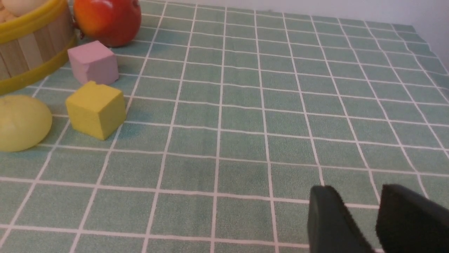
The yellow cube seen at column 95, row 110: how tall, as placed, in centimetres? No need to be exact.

approximately 4 centimeters

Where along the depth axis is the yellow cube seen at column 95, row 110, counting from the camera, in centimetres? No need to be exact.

approximately 27 centimeters

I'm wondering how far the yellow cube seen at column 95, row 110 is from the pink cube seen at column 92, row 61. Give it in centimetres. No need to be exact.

approximately 8 centimeters

